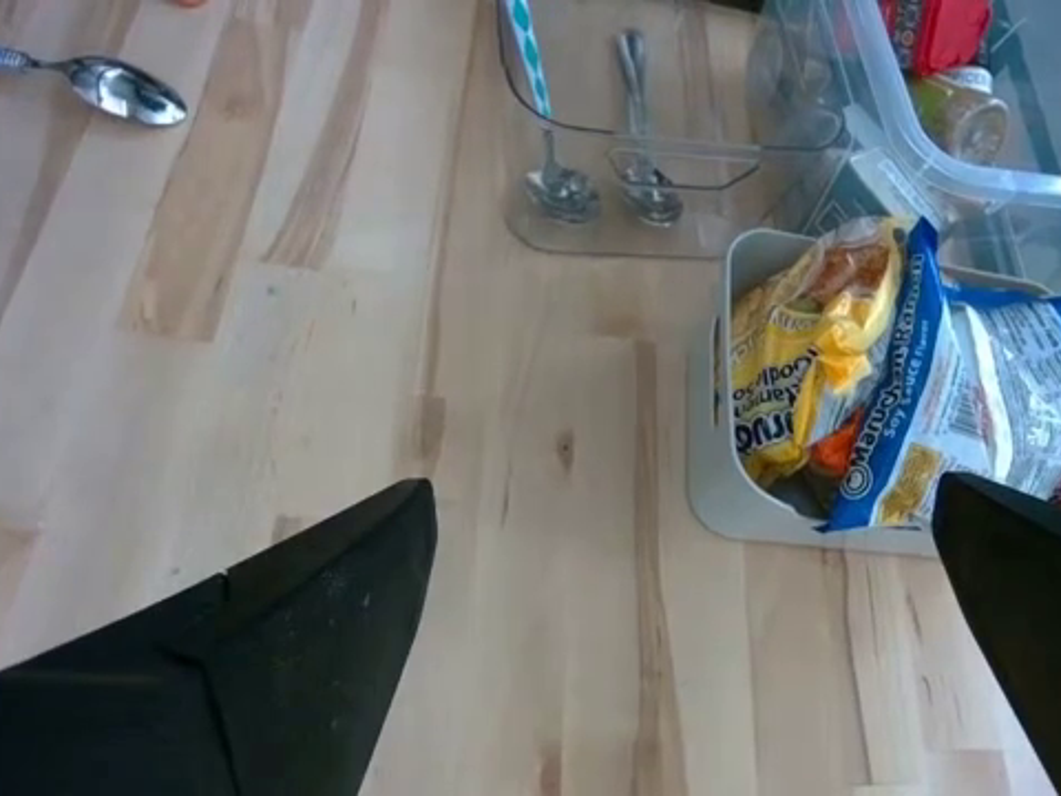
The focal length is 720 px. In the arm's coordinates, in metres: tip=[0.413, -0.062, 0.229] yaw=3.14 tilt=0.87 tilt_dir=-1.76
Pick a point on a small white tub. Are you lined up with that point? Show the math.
Small white tub: at (732, 421)
Spot straight below the gripper: (545, 685)
Gap right in the picture ≈ 0.067 m
Gap up in the picture ≈ 0.100 m
Picture right, in the arm's axes = (cos(yaw), sin(yaw)) = (cos(3.14), sin(3.14)) = (-1.000, 0.002)
Picture up, in the arm's axes = (-sin(yaw), cos(yaw)) = (-0.002, -1.000)
Move = gap right × picture right + gap up × picture up = 0.067 × (-1.000, 0.002) + 0.100 × (-0.002, -1.000) = (-0.067, -0.100) m
Goal = tip + move = (0.413, -0.062) + (-0.067, -0.100) = (0.346, -0.162) m
Length of the move = √((-0.067)² + (-0.100)²) = 0.120 m
Lined up (within 0.02 m)? 0.120 ≥ 0.02, so no
